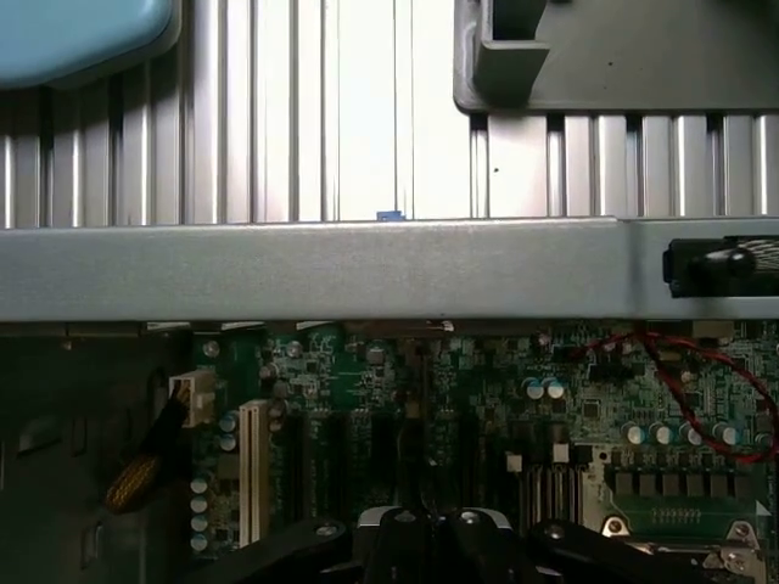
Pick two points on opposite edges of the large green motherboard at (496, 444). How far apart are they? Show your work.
Real size ≈ 25.2 cm
Opposite edges: (191, 431), (721, 455)
Apparent size = sqrt((721 - 191)^2 + (455 - 431)^2) = 531 px
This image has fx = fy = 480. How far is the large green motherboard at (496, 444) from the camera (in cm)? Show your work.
Depth = focal length * real size / apparent size = 480 * 25.2 / 531 = 22.8 cm
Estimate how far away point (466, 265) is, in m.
0.079
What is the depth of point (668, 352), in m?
0.219
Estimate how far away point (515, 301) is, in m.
0.078
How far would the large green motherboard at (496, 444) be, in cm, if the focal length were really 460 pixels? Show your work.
Depth = focal length * real size / apparent size = 460 * 25.2 / 531 = 21.8 cm
